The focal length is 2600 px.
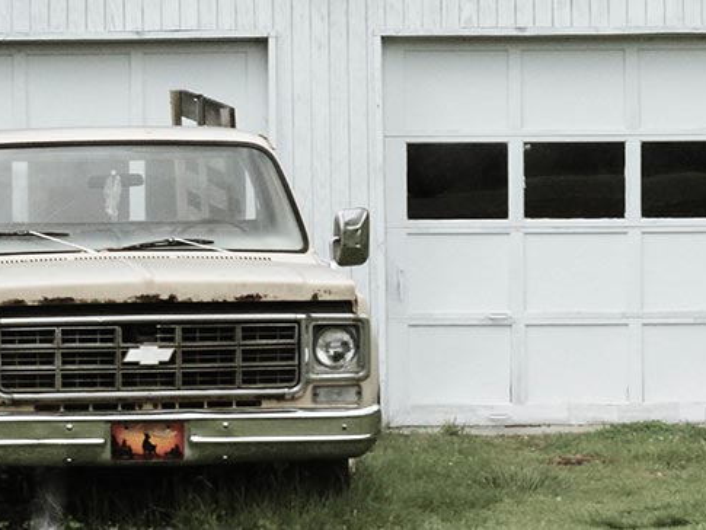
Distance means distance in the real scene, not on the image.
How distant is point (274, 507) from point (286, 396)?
750 millimetres

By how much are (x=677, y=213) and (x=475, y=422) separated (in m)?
1.56

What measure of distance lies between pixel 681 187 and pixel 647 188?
0.19 meters

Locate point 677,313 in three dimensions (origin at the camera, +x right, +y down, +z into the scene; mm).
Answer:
(1744, 262, 14001)

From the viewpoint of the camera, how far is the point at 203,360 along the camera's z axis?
29.8ft

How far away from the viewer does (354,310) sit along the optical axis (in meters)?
9.17

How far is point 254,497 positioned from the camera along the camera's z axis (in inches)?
388

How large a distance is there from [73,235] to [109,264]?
557 mm

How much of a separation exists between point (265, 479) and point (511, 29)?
4.43m

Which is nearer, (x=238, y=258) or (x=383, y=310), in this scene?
(x=238, y=258)

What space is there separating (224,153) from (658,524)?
2.23 meters

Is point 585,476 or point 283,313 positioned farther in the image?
point 585,476

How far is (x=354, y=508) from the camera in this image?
9931 mm

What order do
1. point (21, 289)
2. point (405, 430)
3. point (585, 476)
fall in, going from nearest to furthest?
point (21, 289) < point (585, 476) < point (405, 430)

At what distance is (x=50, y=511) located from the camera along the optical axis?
31.3ft

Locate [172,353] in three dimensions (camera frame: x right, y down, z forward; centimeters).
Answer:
(-63, 31, 902)

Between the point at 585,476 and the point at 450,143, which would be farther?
the point at 450,143

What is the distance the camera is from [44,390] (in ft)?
29.5

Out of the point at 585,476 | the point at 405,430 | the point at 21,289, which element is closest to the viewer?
the point at 21,289

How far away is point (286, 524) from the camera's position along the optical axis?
9.53m

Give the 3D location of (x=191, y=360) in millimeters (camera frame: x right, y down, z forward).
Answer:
(-565, 333, 9079)

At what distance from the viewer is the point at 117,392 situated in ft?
29.6

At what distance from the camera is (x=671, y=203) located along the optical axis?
45.8ft
